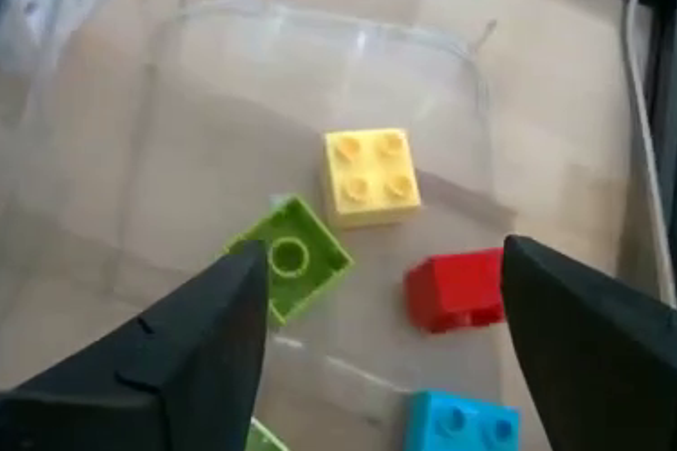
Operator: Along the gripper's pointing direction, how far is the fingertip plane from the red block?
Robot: 3.4 in
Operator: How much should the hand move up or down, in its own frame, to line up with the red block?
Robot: 2.2 in down
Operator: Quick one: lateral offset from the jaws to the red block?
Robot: 1.2 in to the right
